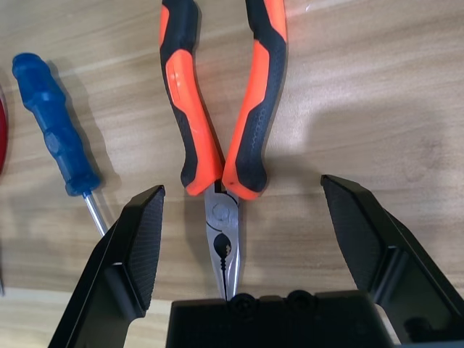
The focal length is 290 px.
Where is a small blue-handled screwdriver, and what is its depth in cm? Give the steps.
Position in the image: (42, 96)
Opposite edges: (21, 54), (106, 225)
Apparent size = √((106 − 21)² + (225 − 54)²) = 191 px
True size ≈ 10.8 cm
Depth = focal length × true size ÷ apparent size = 290 × 10.8 ÷ 191 = 16.4 cm
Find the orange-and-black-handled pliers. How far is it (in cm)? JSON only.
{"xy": [242, 174], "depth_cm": 12.6}
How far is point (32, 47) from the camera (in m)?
0.17
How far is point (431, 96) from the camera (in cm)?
11.4
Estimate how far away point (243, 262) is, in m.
0.15
